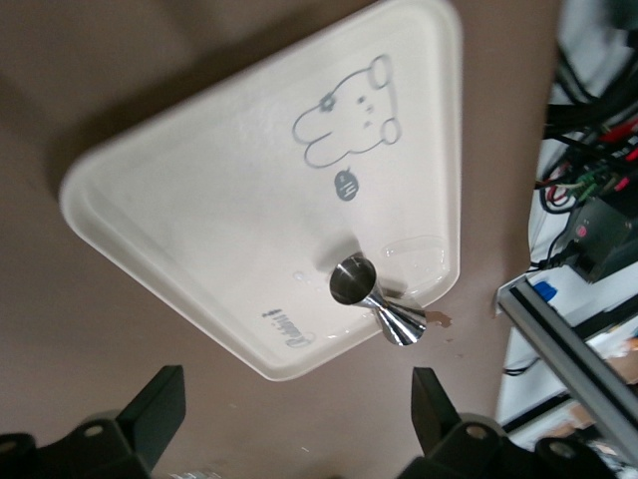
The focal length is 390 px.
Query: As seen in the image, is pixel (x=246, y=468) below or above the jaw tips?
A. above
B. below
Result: B
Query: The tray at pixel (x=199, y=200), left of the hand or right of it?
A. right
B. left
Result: B
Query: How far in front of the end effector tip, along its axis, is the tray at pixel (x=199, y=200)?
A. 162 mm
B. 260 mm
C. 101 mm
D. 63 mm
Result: D
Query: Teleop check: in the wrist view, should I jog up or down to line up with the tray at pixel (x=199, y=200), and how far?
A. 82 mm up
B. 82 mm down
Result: A
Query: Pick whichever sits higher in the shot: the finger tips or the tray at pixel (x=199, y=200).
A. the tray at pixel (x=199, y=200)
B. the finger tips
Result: A
